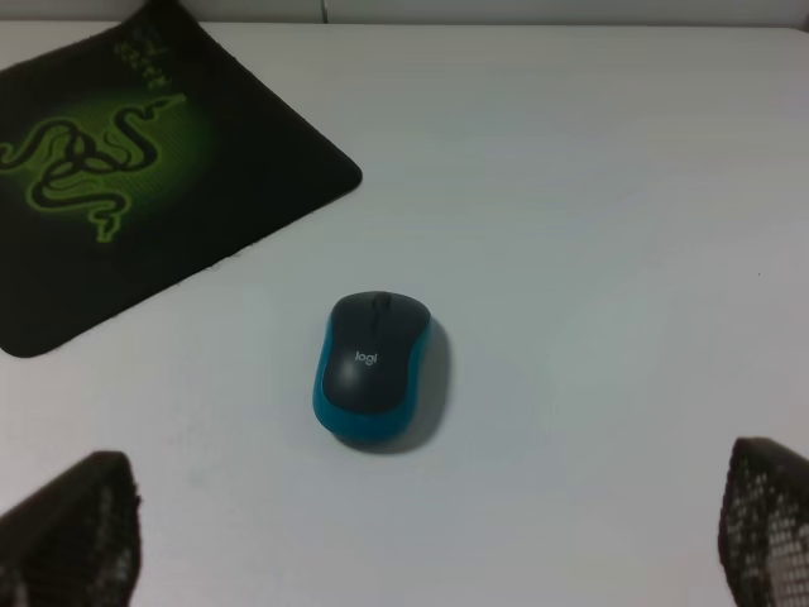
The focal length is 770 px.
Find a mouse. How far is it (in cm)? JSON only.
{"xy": [377, 329], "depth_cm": 40.3}
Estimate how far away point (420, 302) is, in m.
0.44
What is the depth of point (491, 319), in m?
0.46
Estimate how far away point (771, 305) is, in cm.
46.5
